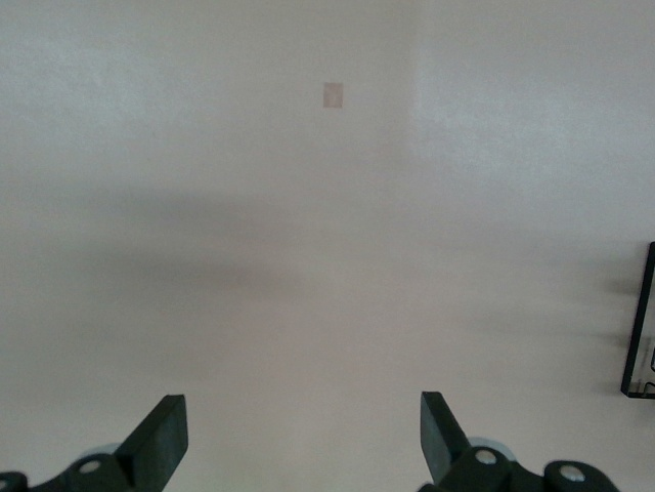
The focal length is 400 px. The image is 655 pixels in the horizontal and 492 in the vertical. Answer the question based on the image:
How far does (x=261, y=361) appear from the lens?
0.57 meters

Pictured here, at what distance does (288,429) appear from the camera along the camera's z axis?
1.962 ft

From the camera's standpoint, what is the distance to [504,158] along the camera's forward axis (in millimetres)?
504

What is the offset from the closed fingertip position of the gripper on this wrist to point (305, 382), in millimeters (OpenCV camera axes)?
(-27, 131, 416)

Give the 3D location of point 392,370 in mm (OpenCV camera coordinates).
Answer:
(89, 173, 572)

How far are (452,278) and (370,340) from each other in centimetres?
14.3

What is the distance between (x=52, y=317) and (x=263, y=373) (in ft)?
1.03

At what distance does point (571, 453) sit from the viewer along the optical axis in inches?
23.45

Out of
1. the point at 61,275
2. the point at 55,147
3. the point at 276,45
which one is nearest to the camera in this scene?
the point at 276,45

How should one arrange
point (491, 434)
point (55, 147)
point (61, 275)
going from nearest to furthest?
1. point (55, 147)
2. point (61, 275)
3. point (491, 434)

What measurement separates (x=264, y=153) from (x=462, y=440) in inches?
17.73

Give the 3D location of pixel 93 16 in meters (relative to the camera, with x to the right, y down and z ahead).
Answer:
(-0.288, -0.284, 0.478)

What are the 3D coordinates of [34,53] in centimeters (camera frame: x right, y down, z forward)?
(-36.8, -24.4, 48.9)

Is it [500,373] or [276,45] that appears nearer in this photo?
[276,45]

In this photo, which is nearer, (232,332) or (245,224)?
(245,224)

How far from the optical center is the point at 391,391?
58.0cm

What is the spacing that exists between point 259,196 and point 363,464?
436 mm

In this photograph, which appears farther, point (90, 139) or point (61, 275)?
point (61, 275)

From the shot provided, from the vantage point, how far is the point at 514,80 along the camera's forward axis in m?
0.48

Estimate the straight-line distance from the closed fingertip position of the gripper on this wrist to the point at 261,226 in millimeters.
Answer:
387

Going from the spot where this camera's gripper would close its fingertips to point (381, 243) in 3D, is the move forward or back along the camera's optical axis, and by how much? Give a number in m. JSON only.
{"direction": "forward", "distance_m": 0.368}

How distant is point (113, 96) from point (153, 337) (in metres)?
0.33

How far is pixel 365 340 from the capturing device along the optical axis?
0.56m

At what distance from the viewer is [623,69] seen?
0.48 m

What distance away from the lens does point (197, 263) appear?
54.4cm

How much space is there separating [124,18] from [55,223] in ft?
0.92

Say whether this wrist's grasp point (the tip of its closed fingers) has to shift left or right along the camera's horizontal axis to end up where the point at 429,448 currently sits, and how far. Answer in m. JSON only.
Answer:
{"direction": "right", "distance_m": 0.045}
